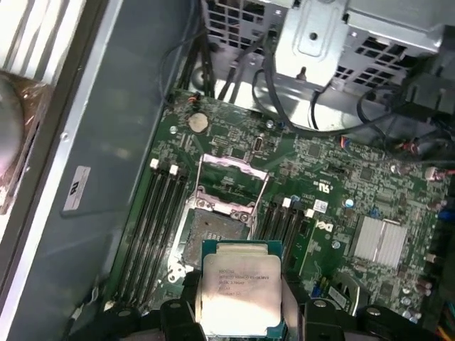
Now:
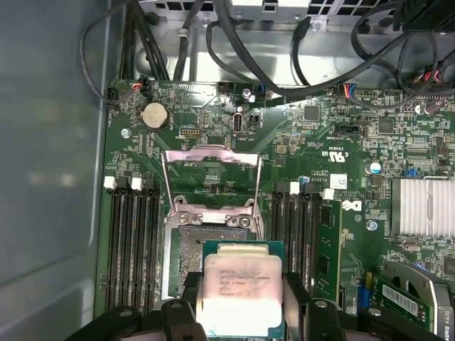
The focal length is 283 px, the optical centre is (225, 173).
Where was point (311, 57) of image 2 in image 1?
[325, 107]
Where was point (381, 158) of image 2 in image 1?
[356, 197]
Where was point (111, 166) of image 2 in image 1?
[156, 151]
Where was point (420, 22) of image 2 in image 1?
[402, 111]
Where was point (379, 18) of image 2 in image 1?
[384, 93]
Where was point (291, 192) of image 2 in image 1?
[283, 205]
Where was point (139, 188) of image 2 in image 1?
[175, 173]
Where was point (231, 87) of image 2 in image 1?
[260, 116]
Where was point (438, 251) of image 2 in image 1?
[379, 276]
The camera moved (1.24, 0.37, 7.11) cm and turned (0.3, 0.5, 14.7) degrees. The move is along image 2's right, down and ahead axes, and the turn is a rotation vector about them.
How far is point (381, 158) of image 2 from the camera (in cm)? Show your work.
In image 1: (356, 197)
Lens distortion: small
Corrected for the turn = (356, 197) rotated by (-0.3, -0.5, -14.7) degrees = (355, 165)
Disparity in x = 355 - 381 = -26 px
Pixels from centre = 355 - 225 = 130 px
Depth = (focal length * move right - pixels from centre * move ahead) / disparity = (283 * 1.24 - 130 * 7.11) / (-26) = (350.92 - 924.3) / (-26) = -573.38 / (-26) = 22.1 cm
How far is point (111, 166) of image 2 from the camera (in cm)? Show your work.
In image 1: (156, 151)
Lens distortion: small
Corrected for the turn = (156, 151) rotated by (-0.3, -0.5, -14.7) degrees = (150, 171)
Disparity in x = 150 - 111 = 39 px
Pixels from centre = 150 - 225 = -75 px
Depth = (focal length * move right - pixels from centre * move ahead) / disparity = (283 * 1.24 - (-75) * 7.11) / 39 = (350.92 - (-533.25)) / 39 = 884.17 / 39 = 22.7 cm
